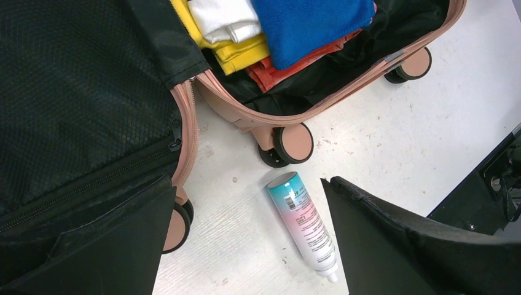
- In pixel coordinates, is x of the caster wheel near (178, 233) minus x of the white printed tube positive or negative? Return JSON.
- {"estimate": "negative"}
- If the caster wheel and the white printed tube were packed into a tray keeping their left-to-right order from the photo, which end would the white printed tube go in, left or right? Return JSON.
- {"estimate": "right"}
